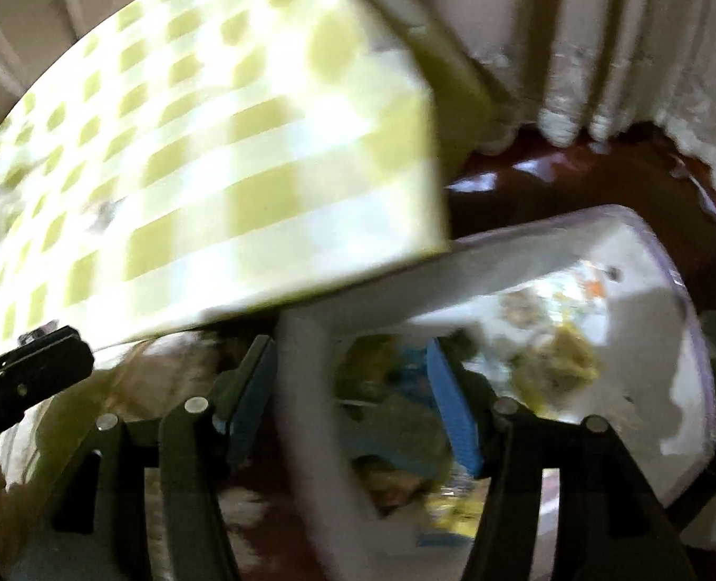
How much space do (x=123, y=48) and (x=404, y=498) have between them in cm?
77.5

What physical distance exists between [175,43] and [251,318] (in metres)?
0.49

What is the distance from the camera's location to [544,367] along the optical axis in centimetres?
26.2

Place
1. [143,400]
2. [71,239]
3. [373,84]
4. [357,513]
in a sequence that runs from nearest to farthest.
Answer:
[143,400] → [373,84] → [357,513] → [71,239]

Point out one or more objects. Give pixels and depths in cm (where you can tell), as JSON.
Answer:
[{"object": "snacks", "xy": [554, 354], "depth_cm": 26.5}, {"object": "white box", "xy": [686, 333]}, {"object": "dark floor", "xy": [586, 186], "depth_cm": 89.3}]

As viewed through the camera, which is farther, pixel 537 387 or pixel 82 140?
pixel 82 140

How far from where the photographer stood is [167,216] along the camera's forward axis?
25.4cm

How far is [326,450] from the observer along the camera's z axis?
0.23 meters

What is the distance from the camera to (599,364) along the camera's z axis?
0.26m

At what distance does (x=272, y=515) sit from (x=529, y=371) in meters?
0.24

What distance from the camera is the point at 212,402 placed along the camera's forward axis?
0.08 meters

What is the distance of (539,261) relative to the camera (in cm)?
25.3

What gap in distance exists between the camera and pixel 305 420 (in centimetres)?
21.2

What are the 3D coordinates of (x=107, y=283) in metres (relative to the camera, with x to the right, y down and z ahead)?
(-0.235, -0.001, 0.241)

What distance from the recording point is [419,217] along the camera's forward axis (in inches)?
7.85

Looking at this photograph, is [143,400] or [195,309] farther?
[195,309]

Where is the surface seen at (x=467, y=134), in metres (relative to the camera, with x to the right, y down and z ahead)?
(0.147, -0.203, 0.377)

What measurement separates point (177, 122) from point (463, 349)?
1.346 feet
